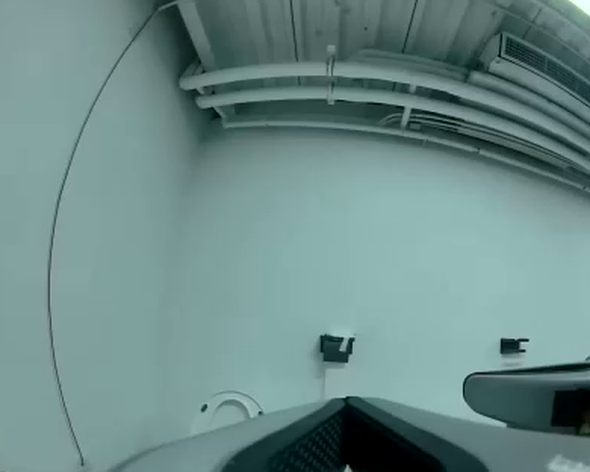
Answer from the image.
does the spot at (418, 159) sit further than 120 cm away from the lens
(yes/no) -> Yes
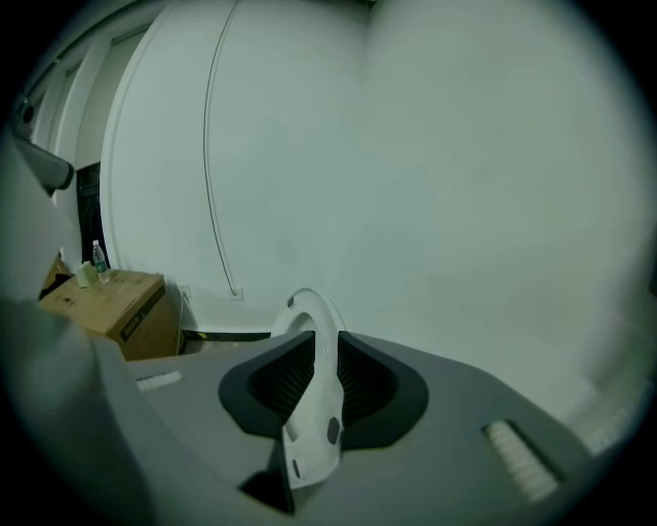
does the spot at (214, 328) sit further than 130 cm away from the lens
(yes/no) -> No
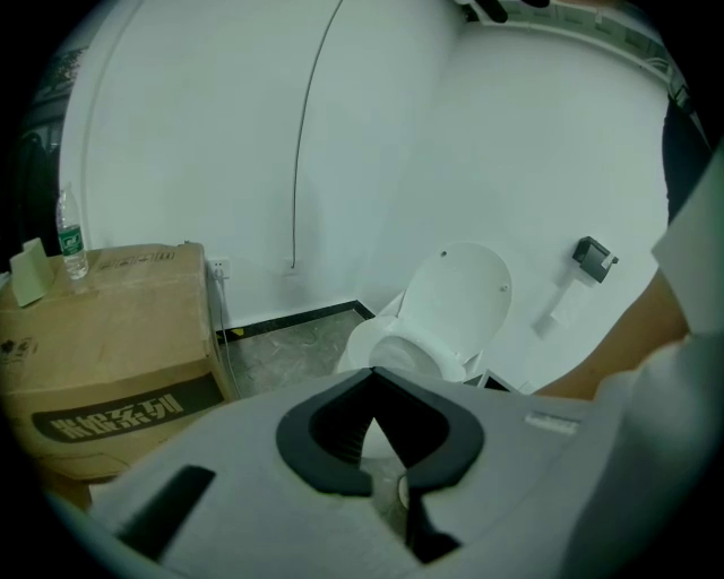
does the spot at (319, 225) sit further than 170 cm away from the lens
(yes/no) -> No
